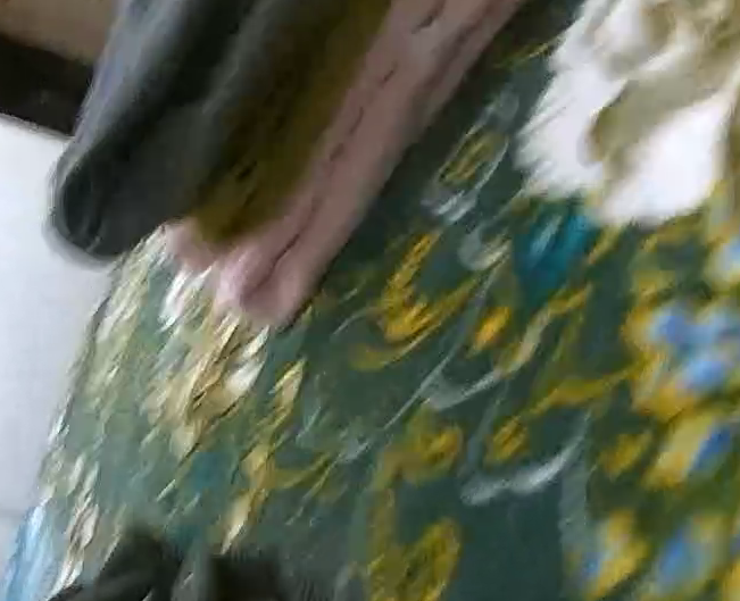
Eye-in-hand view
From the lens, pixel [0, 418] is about 66.9in away.
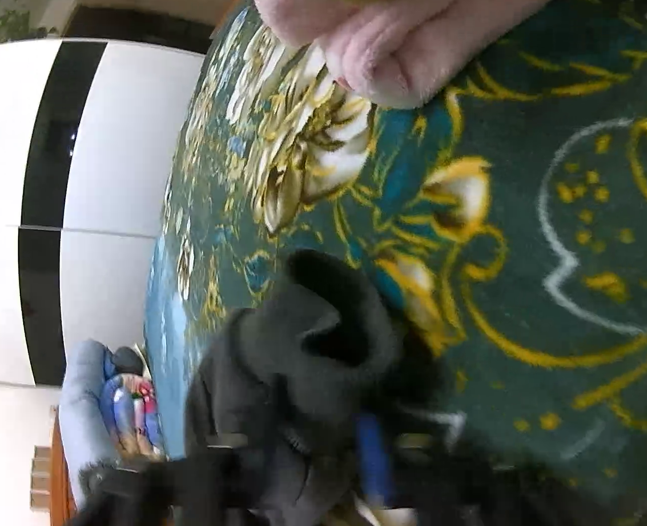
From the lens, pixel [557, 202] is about 2.8in away.
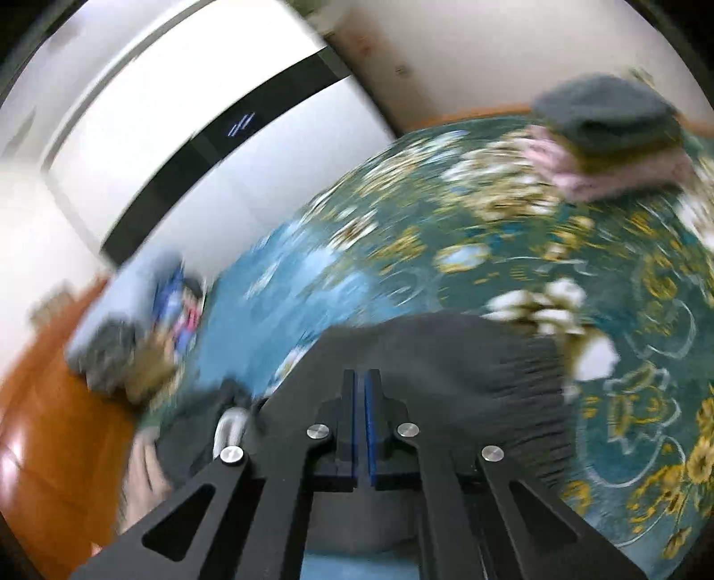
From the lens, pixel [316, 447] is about 2.8in away.
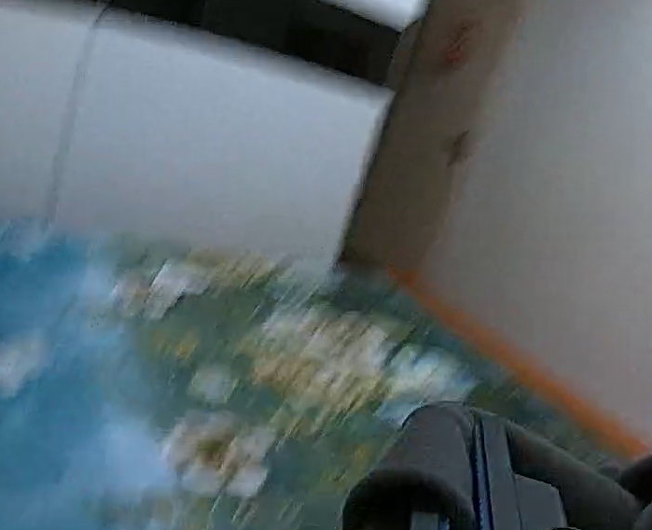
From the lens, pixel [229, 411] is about 34.8in away.
